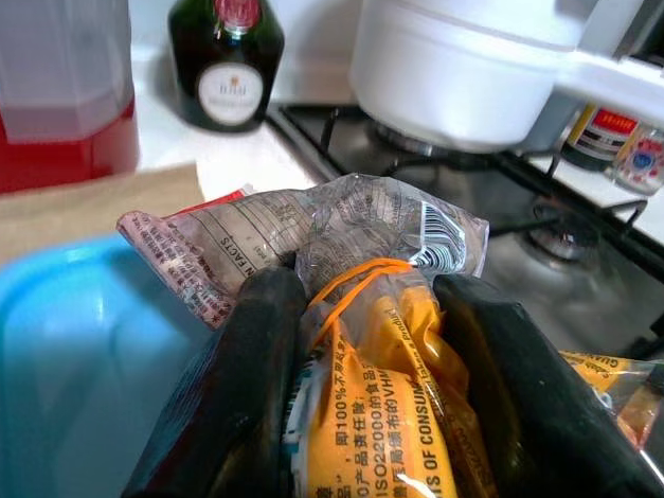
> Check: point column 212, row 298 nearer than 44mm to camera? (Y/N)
N
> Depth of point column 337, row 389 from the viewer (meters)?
0.067m
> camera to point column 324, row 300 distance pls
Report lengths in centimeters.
9.1cm
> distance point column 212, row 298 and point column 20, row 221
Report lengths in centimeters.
18.9cm
